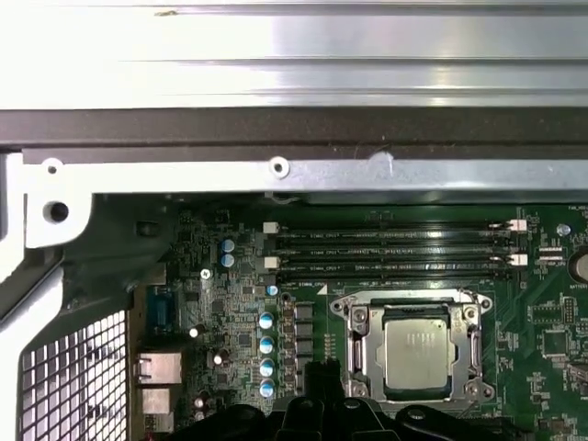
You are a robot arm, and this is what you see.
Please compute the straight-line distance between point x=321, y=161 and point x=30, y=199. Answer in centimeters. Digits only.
6.5

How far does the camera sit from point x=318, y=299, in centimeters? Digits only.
22.8

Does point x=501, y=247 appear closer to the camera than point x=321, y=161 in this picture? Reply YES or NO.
NO.

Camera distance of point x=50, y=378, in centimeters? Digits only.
12.9

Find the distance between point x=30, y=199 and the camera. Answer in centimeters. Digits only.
8.1

